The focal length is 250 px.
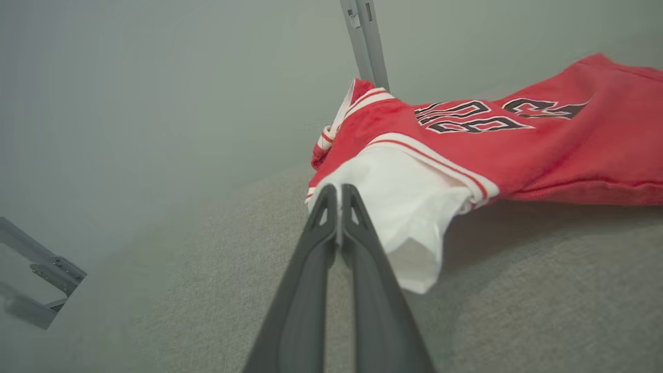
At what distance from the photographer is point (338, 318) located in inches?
6.70

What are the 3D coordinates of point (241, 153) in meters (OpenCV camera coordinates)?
(-0.230, -0.066, 0.642)

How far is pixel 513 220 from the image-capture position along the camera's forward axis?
18.2cm

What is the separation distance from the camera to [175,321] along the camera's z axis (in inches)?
8.48

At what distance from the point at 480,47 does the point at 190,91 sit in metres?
0.696

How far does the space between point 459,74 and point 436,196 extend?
67.3cm

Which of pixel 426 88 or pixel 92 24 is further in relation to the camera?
pixel 426 88

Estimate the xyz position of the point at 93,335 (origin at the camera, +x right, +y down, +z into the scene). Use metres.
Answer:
(-0.238, 0.157, 0.240)

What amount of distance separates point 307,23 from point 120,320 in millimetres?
564

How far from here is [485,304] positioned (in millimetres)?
149

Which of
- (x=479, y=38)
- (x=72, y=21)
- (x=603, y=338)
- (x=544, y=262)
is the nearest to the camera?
(x=603, y=338)

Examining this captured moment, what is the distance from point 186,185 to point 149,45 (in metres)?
0.329

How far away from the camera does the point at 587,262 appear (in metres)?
0.146

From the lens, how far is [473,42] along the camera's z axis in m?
0.617

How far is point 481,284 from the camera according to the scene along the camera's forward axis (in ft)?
0.516

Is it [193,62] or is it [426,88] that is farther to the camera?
[426,88]

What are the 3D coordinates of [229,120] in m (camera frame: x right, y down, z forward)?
(-0.240, -0.137, 0.595)

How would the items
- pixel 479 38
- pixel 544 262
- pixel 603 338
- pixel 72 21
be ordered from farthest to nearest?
pixel 479 38, pixel 72 21, pixel 544 262, pixel 603 338

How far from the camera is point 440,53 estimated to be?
2.024 feet

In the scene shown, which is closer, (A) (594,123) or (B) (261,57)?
(A) (594,123)

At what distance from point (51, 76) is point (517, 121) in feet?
2.533

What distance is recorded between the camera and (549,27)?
0.629 m

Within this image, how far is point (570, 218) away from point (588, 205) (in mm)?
18
